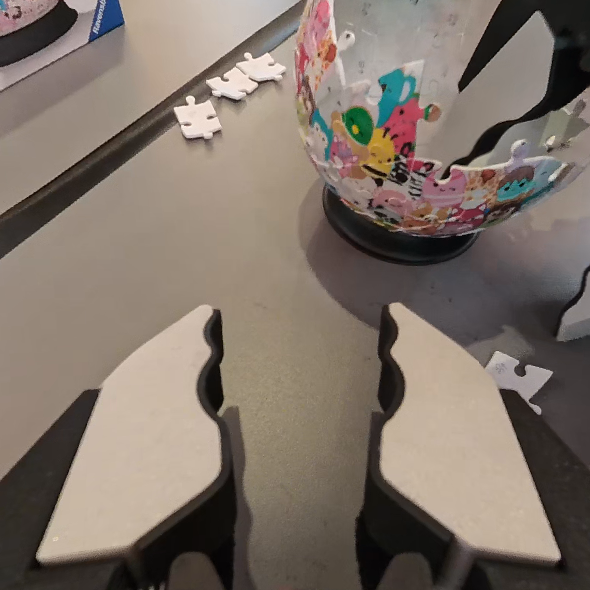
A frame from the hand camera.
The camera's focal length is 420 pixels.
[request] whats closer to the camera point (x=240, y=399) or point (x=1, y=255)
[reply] Point (x=240, y=399)
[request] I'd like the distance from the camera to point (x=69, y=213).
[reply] Approx. 233 millimeters
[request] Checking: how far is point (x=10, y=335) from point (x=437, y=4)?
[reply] Approx. 228 millimeters
